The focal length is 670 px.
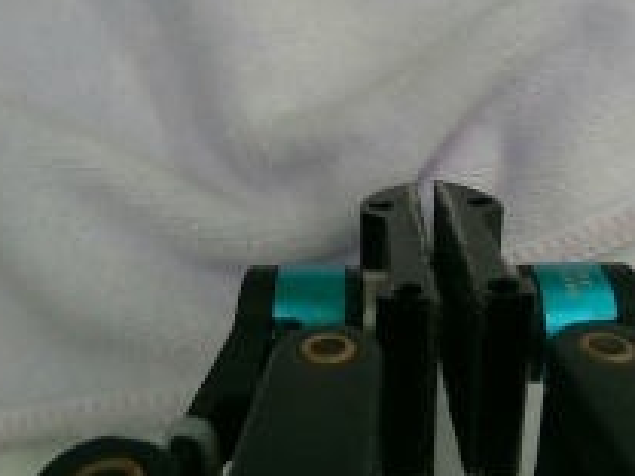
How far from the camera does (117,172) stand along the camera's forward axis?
124 mm

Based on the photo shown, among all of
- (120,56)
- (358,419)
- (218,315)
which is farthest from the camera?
(120,56)

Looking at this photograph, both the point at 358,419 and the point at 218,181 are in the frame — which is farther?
the point at 218,181

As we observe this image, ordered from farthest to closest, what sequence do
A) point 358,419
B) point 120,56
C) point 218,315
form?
point 120,56 → point 218,315 → point 358,419

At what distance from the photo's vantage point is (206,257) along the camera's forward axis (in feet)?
0.395

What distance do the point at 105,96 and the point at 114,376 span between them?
0.062 metres

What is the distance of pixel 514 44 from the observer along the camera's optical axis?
13.3 centimetres

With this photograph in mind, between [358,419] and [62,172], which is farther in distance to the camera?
[62,172]

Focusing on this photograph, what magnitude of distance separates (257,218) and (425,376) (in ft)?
0.173

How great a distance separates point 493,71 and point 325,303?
0.206 feet

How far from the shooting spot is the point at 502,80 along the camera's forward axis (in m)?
0.121

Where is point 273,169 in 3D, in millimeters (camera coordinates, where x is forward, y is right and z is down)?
(124, -8, -13)

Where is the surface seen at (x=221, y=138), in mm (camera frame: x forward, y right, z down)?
(128, -18, -19)

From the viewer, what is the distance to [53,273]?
0.118 m

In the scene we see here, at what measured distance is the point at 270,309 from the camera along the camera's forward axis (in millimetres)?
84

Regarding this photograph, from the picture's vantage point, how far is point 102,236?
4.74 inches

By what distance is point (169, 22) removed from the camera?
143mm

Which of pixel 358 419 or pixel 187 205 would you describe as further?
pixel 187 205

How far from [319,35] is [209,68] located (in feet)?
0.079

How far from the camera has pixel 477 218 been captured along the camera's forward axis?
3.56 inches

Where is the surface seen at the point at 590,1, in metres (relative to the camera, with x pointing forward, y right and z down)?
(0.136, 0.058, -0.051)

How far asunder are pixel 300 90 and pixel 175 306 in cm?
4.8
